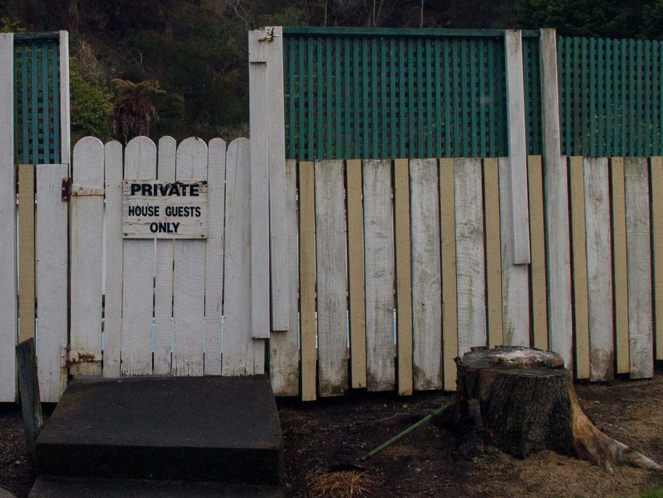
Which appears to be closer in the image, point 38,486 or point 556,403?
point 38,486

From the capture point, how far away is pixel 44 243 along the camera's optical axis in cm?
676

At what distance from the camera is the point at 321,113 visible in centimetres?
716

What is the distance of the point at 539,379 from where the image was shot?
247 inches

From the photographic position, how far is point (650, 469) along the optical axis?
6325mm

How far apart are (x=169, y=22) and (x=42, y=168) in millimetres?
39962

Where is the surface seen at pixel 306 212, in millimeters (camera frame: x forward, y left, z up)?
(7043, 172, 228)

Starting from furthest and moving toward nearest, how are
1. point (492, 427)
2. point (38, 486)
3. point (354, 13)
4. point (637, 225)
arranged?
point (354, 13)
point (637, 225)
point (492, 427)
point (38, 486)

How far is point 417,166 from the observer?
7.26 m

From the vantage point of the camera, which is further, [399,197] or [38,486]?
[399,197]

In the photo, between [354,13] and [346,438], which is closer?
[346,438]

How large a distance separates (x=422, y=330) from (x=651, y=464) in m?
1.57

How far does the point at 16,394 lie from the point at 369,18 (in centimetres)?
3716

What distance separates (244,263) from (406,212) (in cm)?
108

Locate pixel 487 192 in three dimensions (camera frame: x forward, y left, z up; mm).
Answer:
(7420, -971, 367)

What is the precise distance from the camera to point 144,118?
27938 mm

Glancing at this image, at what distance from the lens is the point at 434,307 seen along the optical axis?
7.30 meters

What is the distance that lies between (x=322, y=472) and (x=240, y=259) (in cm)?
149

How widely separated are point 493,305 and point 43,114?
3.10 metres

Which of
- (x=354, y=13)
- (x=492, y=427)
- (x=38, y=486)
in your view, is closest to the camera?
(x=38, y=486)

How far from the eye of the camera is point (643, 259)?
25.7ft

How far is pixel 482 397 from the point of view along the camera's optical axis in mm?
6384

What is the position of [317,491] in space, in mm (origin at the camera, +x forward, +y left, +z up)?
(5946, 87, -1257)
